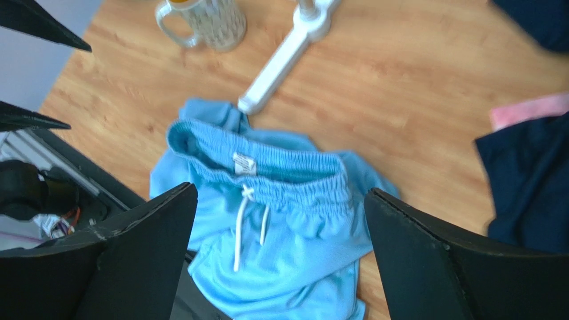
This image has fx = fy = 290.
1. How far forward along the tool axis does the drawstring @ (247, 191) sit relative to the gripper's fingertips?
Approximately 13.2 cm.
2. What about the small white tag @ (246, 165), within 19 cm of the jaw tips?
no
3. Which way to the drawstring @ (247, 191) from the tool tip, left or right?
Hmm, left.
